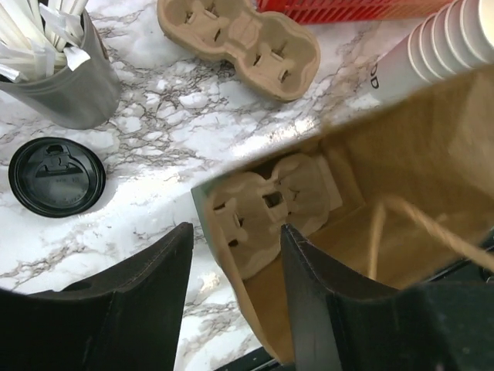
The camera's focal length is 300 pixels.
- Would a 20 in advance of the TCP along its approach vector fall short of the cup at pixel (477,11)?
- nope
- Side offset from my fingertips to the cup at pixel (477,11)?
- right by 9.2 in
